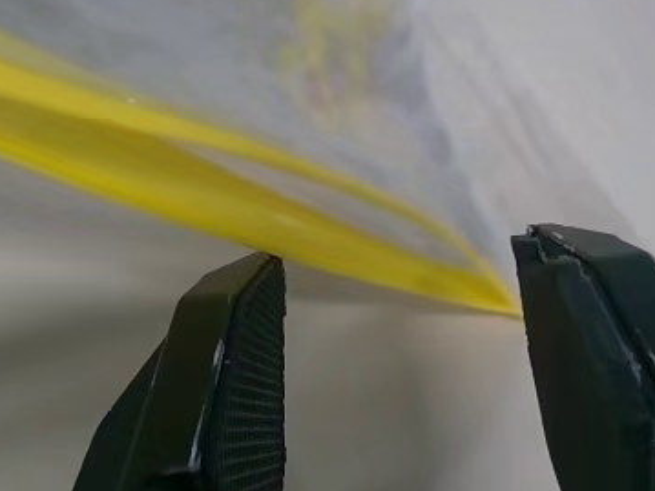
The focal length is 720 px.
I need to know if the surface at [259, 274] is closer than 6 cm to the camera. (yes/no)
no
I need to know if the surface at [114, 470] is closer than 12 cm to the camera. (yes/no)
yes
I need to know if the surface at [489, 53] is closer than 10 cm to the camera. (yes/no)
no
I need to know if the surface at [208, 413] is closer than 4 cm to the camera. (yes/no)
no
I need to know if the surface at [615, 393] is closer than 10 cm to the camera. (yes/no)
yes
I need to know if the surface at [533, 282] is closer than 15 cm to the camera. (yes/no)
yes
